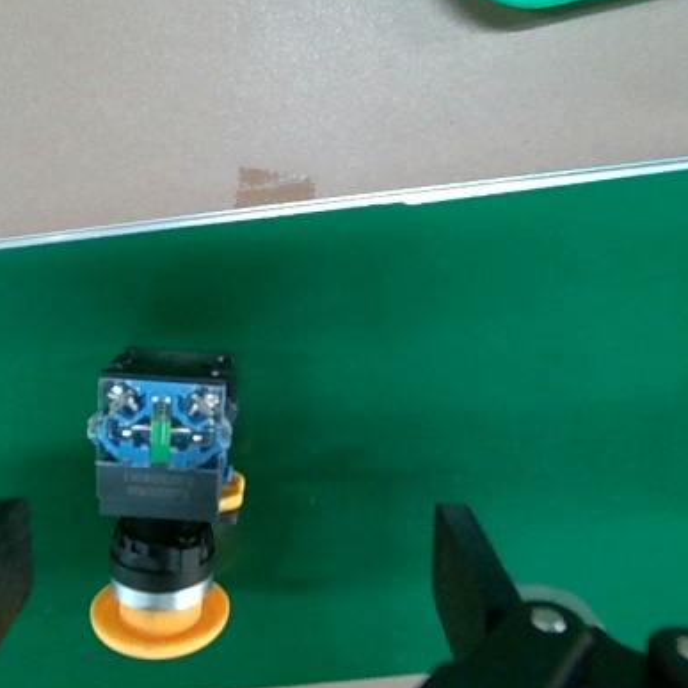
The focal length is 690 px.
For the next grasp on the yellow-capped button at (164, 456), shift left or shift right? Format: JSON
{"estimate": "left"}
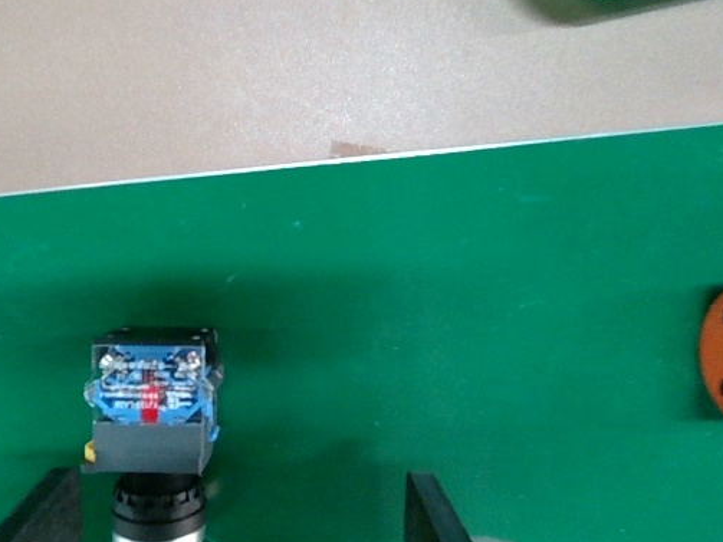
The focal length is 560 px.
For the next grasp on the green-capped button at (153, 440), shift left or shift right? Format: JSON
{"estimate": "left"}
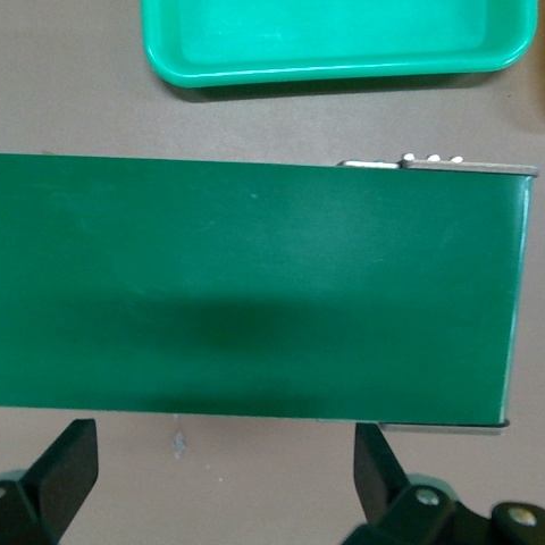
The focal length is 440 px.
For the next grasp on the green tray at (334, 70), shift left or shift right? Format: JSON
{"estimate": "right"}
